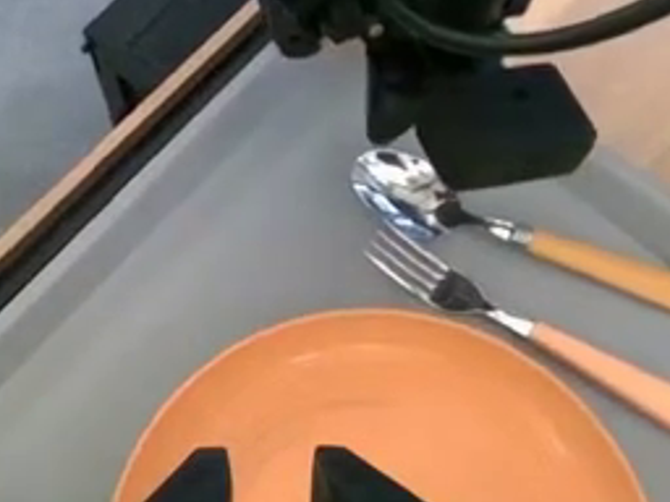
Query: Identify whichever of the spot at pixel (658, 145) and the spot at pixel (328, 498) lies farther from the camera.
Result: My answer is the spot at pixel (658, 145).
Query: Identify whichever of the spot at pixel (461, 396) and the spot at pixel (6, 220) lies farther from the camera.
Result: My answer is the spot at pixel (6, 220).
Query: Find the depth of the spot at pixel (105, 176). Measure in cm.
Result: It's about 46.9cm away.
Query: Estimate the true distance between the spot at pixel (461, 396) and the spot at pixel (328, 498). Measure in cm.
Result: 35.1cm
Query: How far away from the viewer does the spot at pixel (660, 495) sit? Measure in cm.
Result: About 43.9cm.
